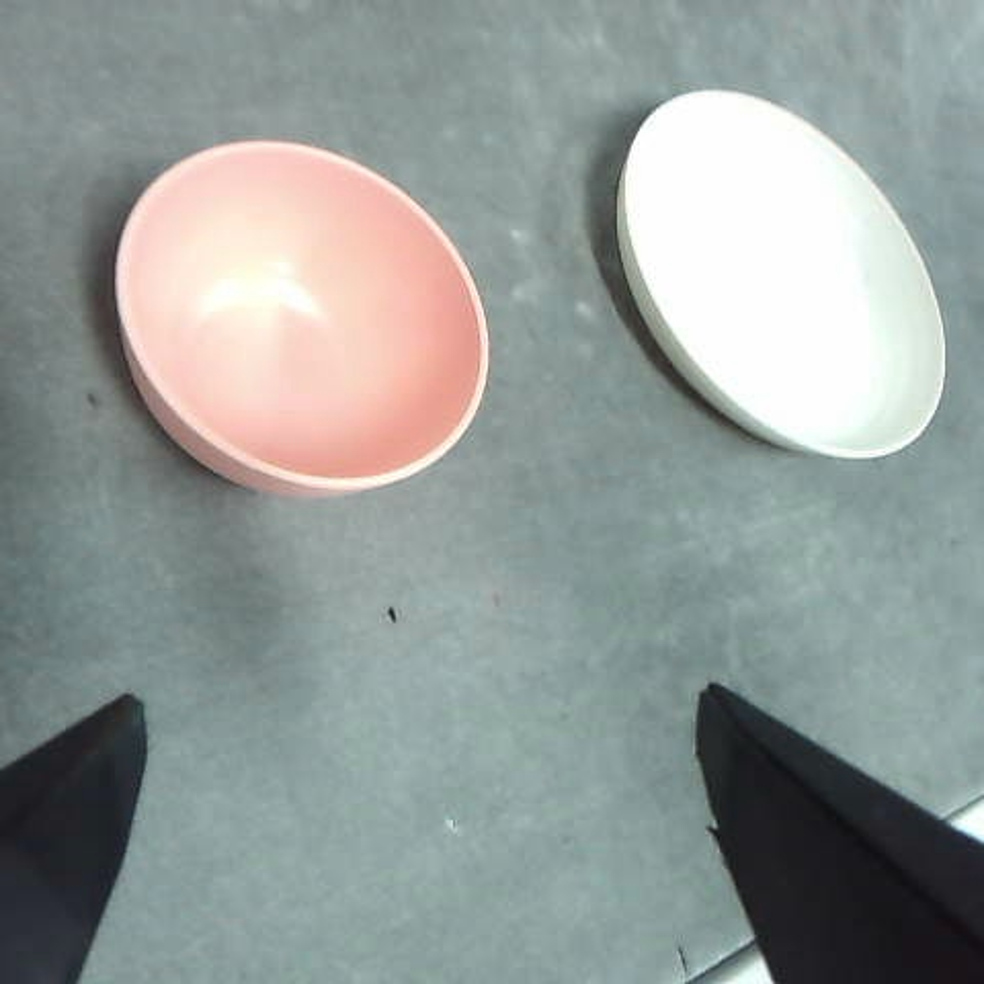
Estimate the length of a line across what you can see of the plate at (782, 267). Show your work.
Actual size ≈ 20.0 cm
Edges: (652, 112), (903, 447)
Apparent size = √((903 - 652)² + (447 - 112)²) = 419 px
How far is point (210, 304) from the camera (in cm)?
32.8
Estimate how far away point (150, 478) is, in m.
0.308
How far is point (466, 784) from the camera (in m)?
0.319
